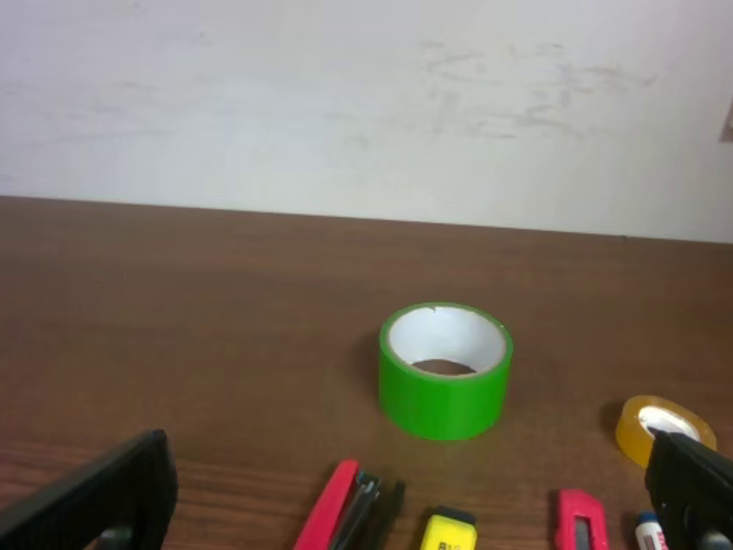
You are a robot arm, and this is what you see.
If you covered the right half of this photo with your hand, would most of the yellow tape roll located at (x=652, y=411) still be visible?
no
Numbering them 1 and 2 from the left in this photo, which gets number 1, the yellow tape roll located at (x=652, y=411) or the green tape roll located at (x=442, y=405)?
the green tape roll
